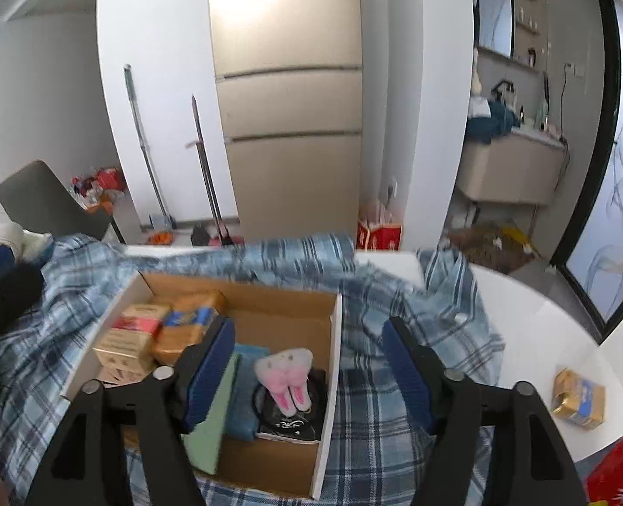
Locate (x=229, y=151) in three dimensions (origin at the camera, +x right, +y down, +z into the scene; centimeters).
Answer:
(-31.2, -38.9, 94.6)

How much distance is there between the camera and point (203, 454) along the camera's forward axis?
137 millimetres

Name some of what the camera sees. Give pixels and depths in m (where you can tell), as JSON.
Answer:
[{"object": "loose gold tissue pack", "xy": [580, 400]}, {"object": "open cardboard box", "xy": [298, 304], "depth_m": 0.265}, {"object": "pink-white plush", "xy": [287, 374], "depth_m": 0.183}, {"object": "grey chair", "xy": [49, 203]}, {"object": "blue plaid cloth", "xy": [394, 417], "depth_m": 0.186}, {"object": "white table", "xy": [547, 321]}]

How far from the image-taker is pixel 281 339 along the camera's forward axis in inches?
10.12

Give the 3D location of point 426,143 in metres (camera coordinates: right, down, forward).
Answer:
(0.500, -0.470, 1.015)

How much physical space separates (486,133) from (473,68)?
30.2 centimetres

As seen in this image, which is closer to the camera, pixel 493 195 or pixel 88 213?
pixel 88 213

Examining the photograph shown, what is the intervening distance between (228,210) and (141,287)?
4.877ft

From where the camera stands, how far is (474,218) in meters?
1.671

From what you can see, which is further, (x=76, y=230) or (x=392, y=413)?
(x=76, y=230)

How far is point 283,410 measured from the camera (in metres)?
0.177

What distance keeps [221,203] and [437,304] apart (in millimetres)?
1612

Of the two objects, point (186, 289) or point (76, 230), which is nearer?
point (186, 289)

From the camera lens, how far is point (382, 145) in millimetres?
1463

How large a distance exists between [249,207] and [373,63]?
1.021 metres

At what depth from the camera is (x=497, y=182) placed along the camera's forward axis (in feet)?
3.591

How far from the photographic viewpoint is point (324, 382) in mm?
205

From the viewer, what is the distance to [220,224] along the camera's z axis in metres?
1.395
